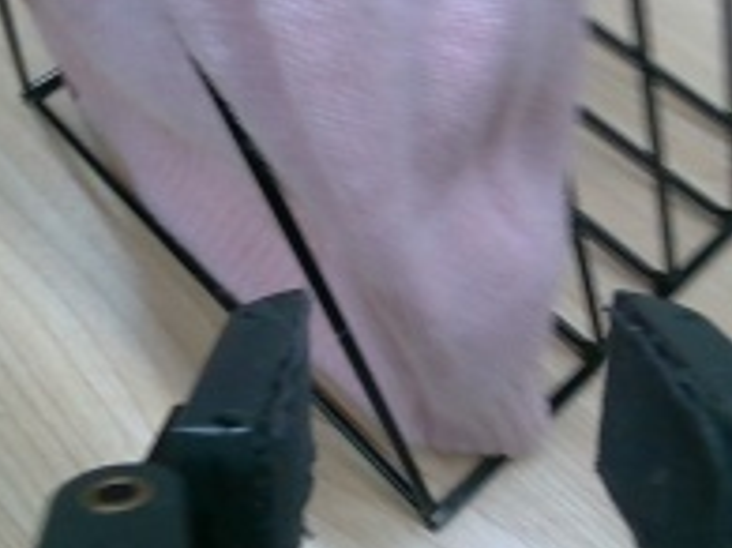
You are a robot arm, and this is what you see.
Distance from camera: which is greater, the surface at <561, 486> or the surface at <688, 354>?
That's the surface at <561, 486>.
For this photo, is the surface at <685, 546> or the surface at <640, 260> closer to the camera?
The surface at <685, 546> is closest.
Depth comparison between the surface at <587, 512> and the surface at <587, 144>: which is farther?
The surface at <587, 144> is farther.
Could you tell me how far apart the surface at <640, 260> and the surface at <561, 486> really are? (in inches)
Around 2.8in, point to point.
Estimate the distance from the camera to the surface at <95, 182>. (in inches)
Looks like 10.0in.
Length of the straight line joining the surface at <587, 144> and the surface at <688, 354>? (in inches)
It comes to 7.3in.
